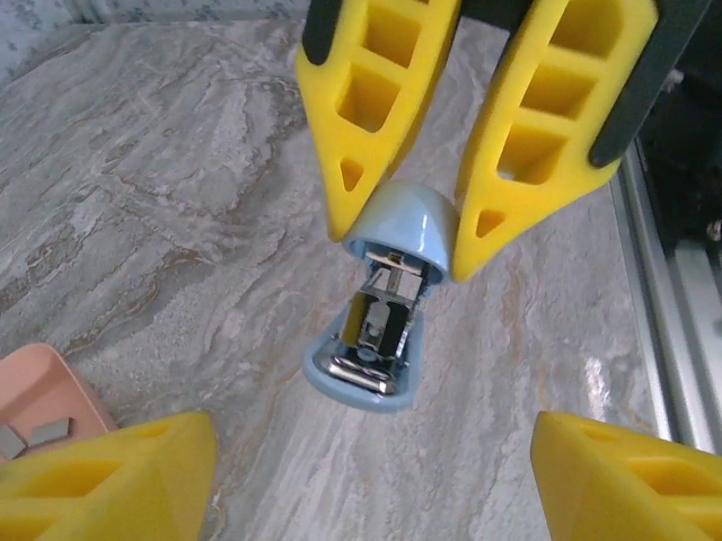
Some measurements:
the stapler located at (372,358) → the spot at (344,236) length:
2.8 cm.
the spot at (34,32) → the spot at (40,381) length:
57.1 cm.
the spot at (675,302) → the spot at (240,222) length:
34.5 cm.
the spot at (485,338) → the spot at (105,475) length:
26.9 cm.
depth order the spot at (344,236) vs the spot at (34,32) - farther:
The spot at (34,32).
